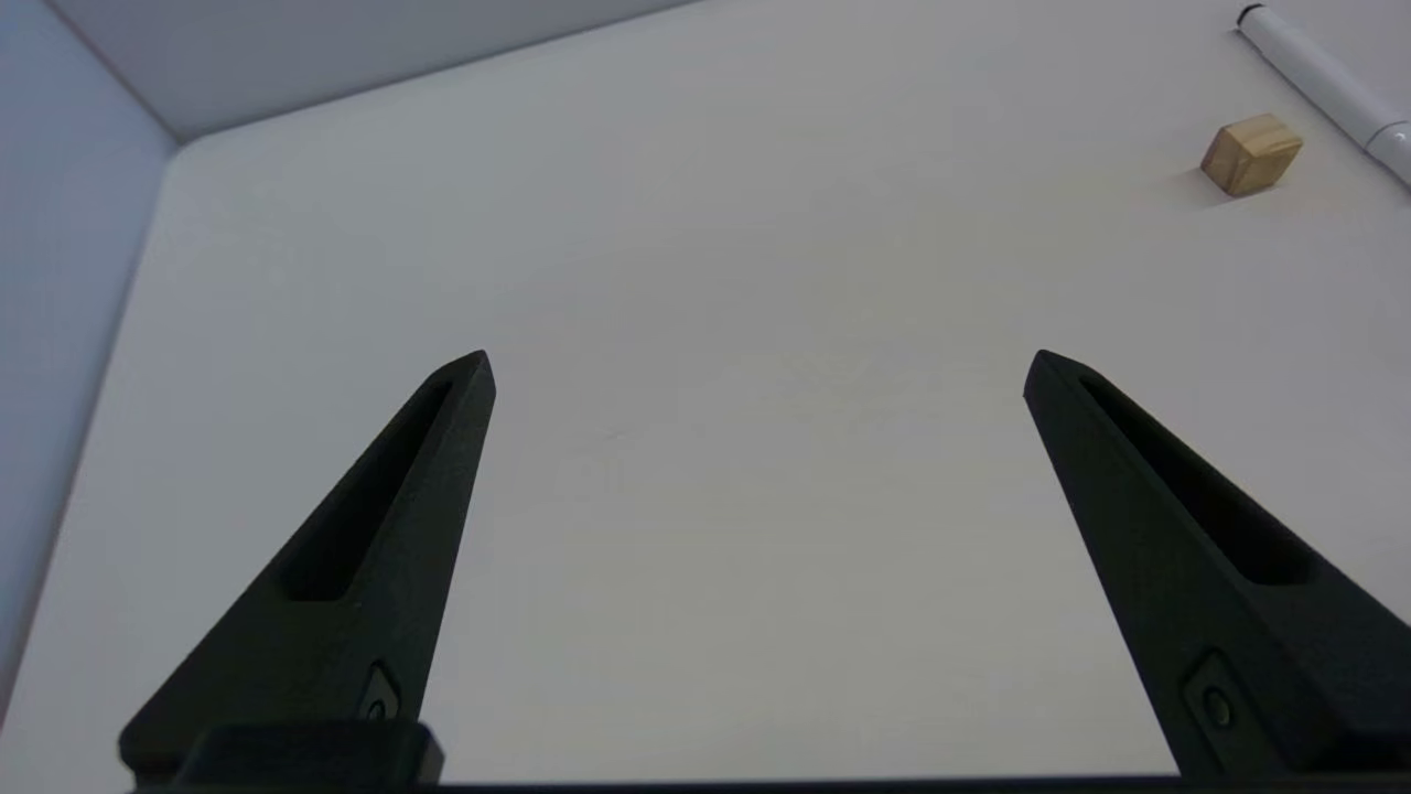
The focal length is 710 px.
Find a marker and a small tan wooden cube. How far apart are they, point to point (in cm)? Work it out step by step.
Marker: pixel (1369, 119), depth ~ 35.1 cm
Small tan wooden cube: pixel (1257, 145), depth ~ 33.2 cm
Offset across the image ~ 7.2 cm
Depth offset = 35.1 - 33.2 = 1.9 cm
Straight-line distance = sqrt(offset across the image**2 + depth offset**2) = sqrt(7.2**2 + 1.9**2) = 7.4 cm
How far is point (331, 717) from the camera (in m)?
0.063
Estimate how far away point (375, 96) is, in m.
0.504
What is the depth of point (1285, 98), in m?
0.378
